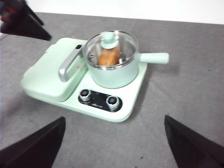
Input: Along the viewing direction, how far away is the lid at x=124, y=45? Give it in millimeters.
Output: The depth of the lid at x=124, y=45 is 477 millimeters.
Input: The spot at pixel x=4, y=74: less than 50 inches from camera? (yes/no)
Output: Yes
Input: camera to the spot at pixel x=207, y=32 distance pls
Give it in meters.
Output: Measured from the camera, the spot at pixel x=207, y=32 is 0.655 meters away.
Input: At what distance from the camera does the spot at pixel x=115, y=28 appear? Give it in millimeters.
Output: The spot at pixel x=115, y=28 sits 766 millimeters from the camera.
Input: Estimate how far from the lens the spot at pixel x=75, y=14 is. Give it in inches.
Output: The spot at pixel x=75, y=14 appears at a camera distance of 36.0 inches.
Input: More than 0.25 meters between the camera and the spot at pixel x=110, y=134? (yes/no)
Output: Yes
